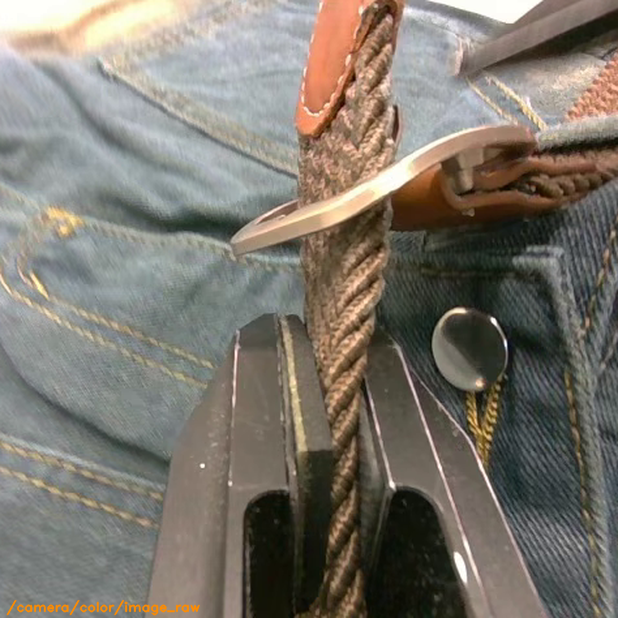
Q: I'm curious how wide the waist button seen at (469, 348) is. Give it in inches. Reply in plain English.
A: Something like 0.6 in.
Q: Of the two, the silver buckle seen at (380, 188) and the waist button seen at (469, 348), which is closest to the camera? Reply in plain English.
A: The silver buckle is nearer the lens.
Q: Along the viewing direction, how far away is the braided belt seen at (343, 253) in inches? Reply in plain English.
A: Estimated at 2.8 in.
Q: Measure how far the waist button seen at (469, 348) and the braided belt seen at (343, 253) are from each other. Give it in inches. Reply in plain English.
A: Straight line: 1.5 in.
